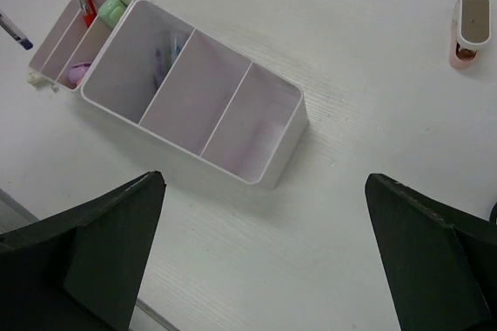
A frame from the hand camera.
Estimate the distance between the fingertips and the white organizer near (x=285, y=149). Roughly is fine. About 17 centimetres.
gripper pushed 50 centimetres where it points... still short of the small pale eraser near (x=468, y=32)? Return a boolean. False
Should the hand be moved left or right to match up with the small pale eraser near (x=468, y=32)? Right.
